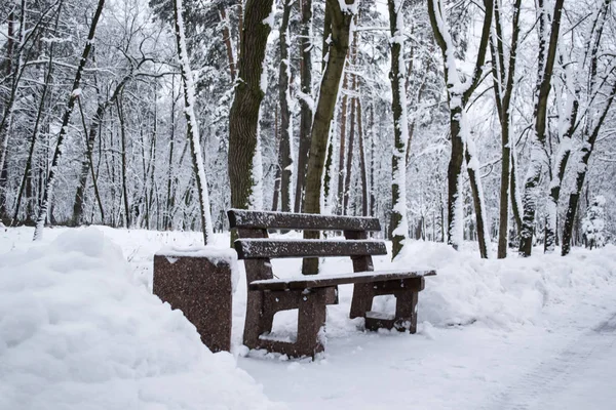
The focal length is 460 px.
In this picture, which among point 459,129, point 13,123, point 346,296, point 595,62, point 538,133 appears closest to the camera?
point 346,296

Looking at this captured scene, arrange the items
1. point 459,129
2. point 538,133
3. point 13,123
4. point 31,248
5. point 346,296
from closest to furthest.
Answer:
point 31,248 < point 346,296 < point 459,129 < point 538,133 < point 13,123

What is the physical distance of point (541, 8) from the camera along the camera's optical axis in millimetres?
10375

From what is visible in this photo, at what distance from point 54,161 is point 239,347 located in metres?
8.75

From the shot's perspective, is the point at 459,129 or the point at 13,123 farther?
the point at 13,123

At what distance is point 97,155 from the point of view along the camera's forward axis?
2470 centimetres

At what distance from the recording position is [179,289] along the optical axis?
3188mm

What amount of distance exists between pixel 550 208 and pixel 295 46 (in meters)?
10.9

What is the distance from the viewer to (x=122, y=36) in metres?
19.1

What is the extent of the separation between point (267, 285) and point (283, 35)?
989 centimetres

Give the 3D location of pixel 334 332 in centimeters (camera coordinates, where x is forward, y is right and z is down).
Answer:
(437, 25, 122)

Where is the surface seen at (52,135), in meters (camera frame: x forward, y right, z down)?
(16.81, -9.36, -2.54)

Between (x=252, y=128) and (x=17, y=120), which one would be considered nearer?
(x=252, y=128)

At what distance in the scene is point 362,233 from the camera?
4895 mm

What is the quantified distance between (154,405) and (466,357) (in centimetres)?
276

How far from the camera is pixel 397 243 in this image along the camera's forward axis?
7863 millimetres

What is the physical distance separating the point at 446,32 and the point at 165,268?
7280 millimetres

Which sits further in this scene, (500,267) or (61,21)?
(61,21)

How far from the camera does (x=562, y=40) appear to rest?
1284 cm

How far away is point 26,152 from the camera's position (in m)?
19.0

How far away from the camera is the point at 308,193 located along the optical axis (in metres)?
6.24

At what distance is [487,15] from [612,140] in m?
17.0

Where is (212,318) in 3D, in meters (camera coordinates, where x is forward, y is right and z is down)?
(3.11, -0.65, 0.77)
